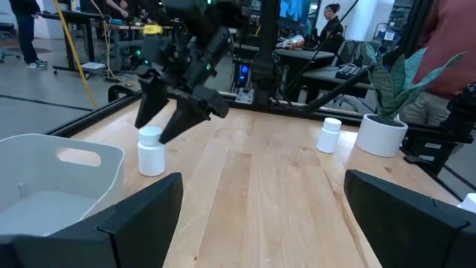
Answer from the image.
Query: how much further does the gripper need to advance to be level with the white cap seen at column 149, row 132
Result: 24.2 cm along the approach axis.
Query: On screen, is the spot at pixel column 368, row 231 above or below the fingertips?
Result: In the picture, the spot at pixel column 368, row 231 is below the fingertips.
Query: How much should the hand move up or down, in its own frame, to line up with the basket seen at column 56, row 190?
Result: For the arm to point straight at the basket seen at column 56, row 190, its up/down shift in the gripper's own frame is 12.3 cm down.
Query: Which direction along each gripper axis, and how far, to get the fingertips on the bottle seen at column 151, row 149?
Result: The hand-frame displacement from the fingertips to the bottle seen at column 151, row 149 is 14.5 cm to the left, 8.7 cm down and 23.8 cm forward.
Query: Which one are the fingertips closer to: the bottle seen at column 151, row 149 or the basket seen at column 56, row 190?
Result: It's the bottle that's closer.
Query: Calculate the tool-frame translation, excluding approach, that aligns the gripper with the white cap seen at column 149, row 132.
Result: It's 14.6 cm to the left and 6.2 cm down in the gripper's frame.
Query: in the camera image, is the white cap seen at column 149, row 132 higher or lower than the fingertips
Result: In the camera image, the white cap seen at column 149, row 132 appears higher than the fingertips.
